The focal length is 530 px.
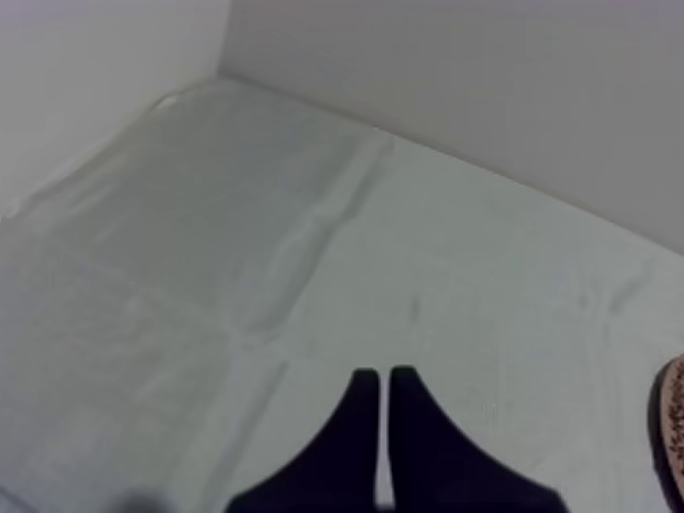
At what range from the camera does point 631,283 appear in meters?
0.491

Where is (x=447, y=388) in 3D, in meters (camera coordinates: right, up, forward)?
(0.072, -0.090, 0.350)

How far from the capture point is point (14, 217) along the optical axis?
1.307ft

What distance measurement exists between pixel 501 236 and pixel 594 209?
16.9 centimetres

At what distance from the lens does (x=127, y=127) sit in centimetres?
52.3

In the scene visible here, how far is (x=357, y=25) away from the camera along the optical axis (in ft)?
1.866

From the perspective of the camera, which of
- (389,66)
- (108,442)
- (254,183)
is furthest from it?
(389,66)

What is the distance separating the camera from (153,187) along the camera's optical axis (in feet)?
1.509

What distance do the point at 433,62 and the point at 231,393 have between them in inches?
16.77

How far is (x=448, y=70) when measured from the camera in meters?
0.560

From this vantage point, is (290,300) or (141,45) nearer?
(290,300)

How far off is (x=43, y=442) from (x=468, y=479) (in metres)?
0.289

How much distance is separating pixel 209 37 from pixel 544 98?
0.408 m

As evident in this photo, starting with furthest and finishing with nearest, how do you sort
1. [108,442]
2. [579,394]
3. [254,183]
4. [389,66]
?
[389,66], [254,183], [579,394], [108,442]

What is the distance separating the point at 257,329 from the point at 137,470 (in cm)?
13.2

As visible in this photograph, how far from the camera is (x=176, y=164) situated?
494 mm

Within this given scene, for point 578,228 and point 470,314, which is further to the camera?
point 578,228

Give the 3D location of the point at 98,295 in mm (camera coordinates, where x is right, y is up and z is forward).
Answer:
(-178, -28, 356)

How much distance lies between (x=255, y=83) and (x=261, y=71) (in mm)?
19

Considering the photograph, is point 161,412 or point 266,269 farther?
point 266,269

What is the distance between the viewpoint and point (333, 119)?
61.9 cm

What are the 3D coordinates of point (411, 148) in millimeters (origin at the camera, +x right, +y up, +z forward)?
(80, 126, 599)

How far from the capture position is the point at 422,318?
398 mm
